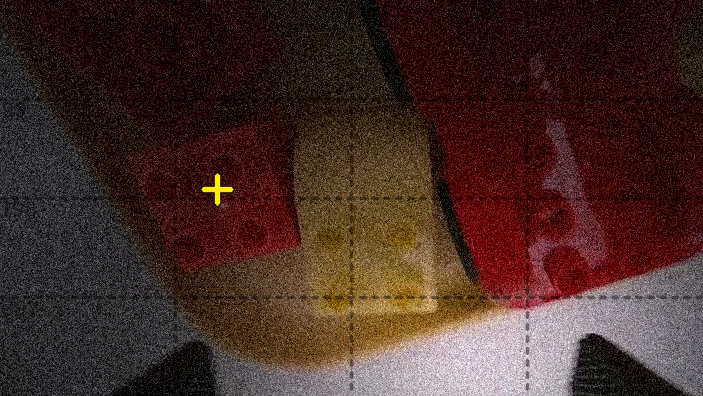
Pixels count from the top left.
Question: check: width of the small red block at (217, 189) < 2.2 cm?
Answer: No

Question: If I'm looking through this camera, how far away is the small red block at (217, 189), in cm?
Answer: 12.2

